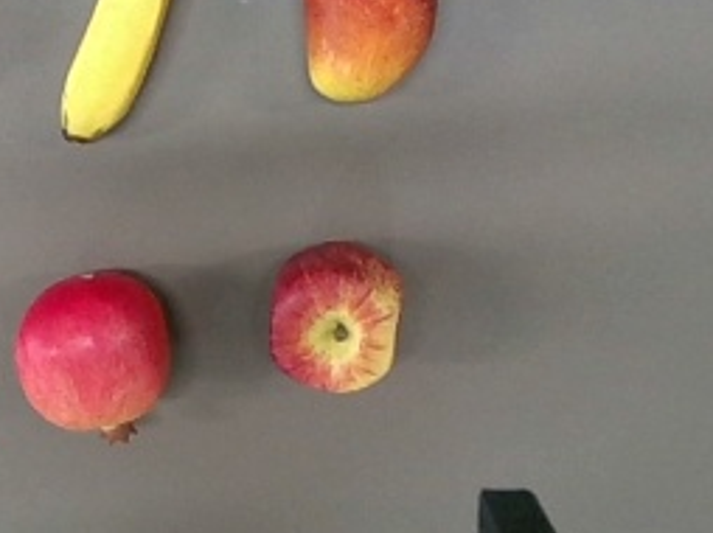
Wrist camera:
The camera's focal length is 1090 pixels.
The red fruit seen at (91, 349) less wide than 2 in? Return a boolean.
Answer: False
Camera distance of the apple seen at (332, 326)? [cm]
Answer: It's roughly 51.5 cm from the lens.
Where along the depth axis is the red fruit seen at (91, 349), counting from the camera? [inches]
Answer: Its depth is about 20.6 in.
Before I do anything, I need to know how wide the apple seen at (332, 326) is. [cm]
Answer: 5.9 cm wide.
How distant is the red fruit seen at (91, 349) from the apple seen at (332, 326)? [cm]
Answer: Around 11.6 cm, point to point.
